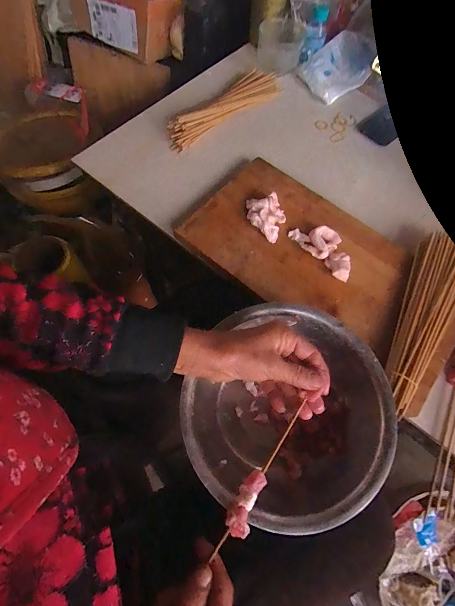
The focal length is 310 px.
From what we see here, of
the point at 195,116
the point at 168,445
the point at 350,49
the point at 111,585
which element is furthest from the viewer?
the point at 350,49

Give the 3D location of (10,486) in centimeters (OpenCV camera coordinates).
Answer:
(-12.0, 10.2, 17.1)

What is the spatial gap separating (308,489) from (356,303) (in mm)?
239

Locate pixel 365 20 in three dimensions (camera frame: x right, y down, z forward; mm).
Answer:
(262, -537, 590)

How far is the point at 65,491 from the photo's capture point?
0.234m

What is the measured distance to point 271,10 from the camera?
0.578 m

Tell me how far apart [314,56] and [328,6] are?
7.4 centimetres

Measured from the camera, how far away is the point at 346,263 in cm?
43.5

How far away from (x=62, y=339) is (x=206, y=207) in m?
0.296

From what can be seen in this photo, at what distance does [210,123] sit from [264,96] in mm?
131

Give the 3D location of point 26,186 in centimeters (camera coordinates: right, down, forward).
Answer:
(-43.4, -25.2, 67.0)

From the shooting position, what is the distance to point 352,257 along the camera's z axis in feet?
1.479

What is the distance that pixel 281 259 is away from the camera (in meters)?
0.449

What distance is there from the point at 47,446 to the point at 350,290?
15.20 inches

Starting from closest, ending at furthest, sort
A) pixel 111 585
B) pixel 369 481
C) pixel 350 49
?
pixel 111 585
pixel 369 481
pixel 350 49

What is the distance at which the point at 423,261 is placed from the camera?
1.447 ft

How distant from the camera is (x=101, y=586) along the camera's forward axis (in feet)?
0.776

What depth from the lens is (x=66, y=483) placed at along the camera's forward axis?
0.780 ft

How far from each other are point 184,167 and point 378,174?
1.106 ft

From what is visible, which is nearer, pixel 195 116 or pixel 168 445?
pixel 168 445

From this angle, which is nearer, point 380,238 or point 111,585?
point 111,585

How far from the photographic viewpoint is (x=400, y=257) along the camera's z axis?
0.450 m

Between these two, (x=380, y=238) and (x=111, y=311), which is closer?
(x=111, y=311)
